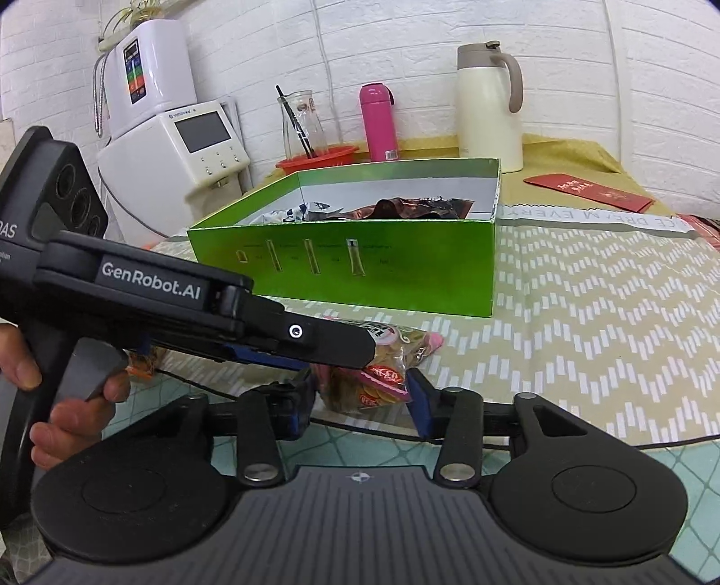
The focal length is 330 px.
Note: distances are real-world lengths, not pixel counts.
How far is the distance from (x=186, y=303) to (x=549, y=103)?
0.765 m

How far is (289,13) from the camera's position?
0.606 m

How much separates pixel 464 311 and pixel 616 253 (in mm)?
185

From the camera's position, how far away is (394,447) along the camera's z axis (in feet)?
0.485

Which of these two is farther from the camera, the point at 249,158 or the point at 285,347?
the point at 249,158

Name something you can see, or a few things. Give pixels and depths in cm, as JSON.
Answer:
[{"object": "red envelope", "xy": [587, 191], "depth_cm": 41.5}, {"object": "cream thermos jug", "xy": [487, 108], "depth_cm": 51.6}, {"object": "green box", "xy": [361, 270], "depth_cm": 23.6}]

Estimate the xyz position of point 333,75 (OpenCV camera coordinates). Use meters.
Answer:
(-0.066, -0.518, 0.678)

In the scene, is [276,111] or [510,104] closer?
[510,104]

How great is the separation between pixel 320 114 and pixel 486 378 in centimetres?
77.2

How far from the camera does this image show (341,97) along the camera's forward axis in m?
0.705

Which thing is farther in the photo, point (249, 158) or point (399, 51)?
point (249, 158)

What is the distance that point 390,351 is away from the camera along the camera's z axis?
5.59 inches

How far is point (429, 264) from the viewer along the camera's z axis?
0.211 metres

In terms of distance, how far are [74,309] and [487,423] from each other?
14.3 centimetres

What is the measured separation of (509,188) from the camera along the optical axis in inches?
18.54

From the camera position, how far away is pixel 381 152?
0.664 m

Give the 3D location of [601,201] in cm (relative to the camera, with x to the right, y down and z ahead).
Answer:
(33.9, -12.9, 37.2)

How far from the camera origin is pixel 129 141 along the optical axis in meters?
0.673
